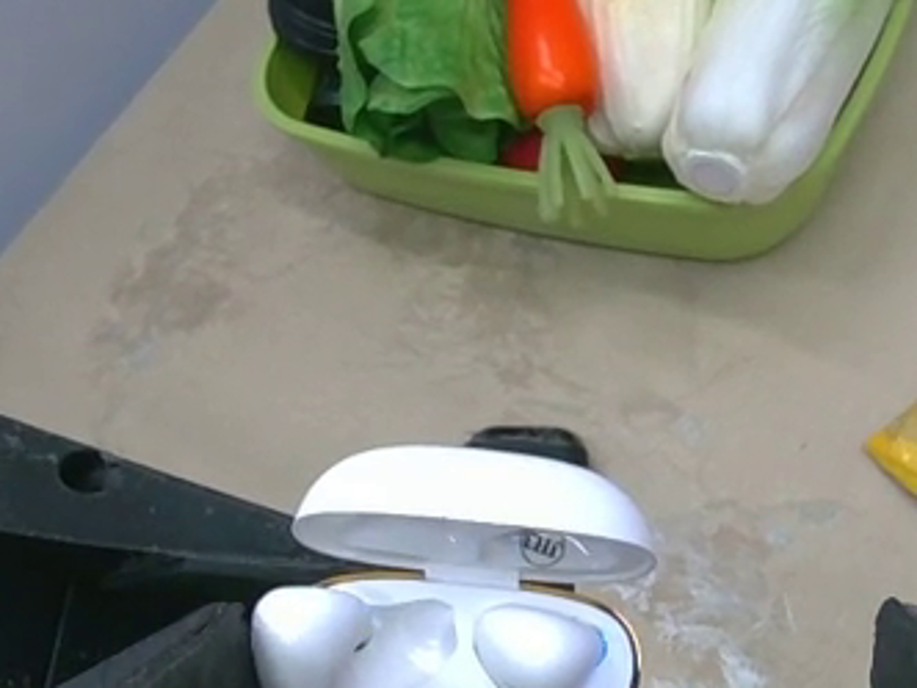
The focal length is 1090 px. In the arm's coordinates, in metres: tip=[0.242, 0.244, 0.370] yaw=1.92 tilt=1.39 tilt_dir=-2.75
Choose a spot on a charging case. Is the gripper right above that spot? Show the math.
Charging case: at (462, 534)
Going straight down, the gripper lands at: (580, 655)
Error right in the picture ≈ -0.014 m
Error up in the picture ≈ 0.015 m
Picture right, in the arm's axes = (cos(yaw), sin(yaw)) = (cos(1.92), sin(1.92)) = (-0.342, 0.940)
Picture up, in the arm's axes = (-sin(yaw), cos(yaw)) = (-0.940, -0.342)
Move = error right * picture right + error up * picture up = -0.014 * (-0.342, 0.940) + 0.015 * (-0.940, -0.342) = (-0.009, -0.018) m
Target = tip + move = (0.242, 0.244) + (-0.009, -0.018) = (0.233, 0.226) m
Length of the move = sqrt((-0.009)^2 + (-0.018)^2) = 0.02012 m
Lined up (within 0.02 m)? 0.02012 >= 0.02, so no
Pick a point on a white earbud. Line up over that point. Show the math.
White earbud: at (537, 653)
Going straight down, the gripper lands at: (580, 655)
Error right in the picture ≈ -0.005 m
Error up in the picture ≈ 0.000 m
Picture right, in the arm's axes = (cos(yaw), sin(yaw)) = (cos(1.92), sin(1.92)) = (-0.342, 0.940)
Picture up, in the arm's axes = (-sin(yaw), cos(yaw)) = (-0.940, -0.342)
Move = error right * picture right + error up * picture up = -0.005 * (-0.342, 0.940) + 0.000 * (-0.940, -0.342) = (0.002, -0.005) m
Target = tip + move = (0.242, 0.244) + (0.002, -0.005) = (0.244, 0.239) m
Length of the move = sqrt(0.002^2 + (-0.005)^2) = 0.005 m
Lined up already (within 0.02 m)? 0.005 < 0.02, so yes
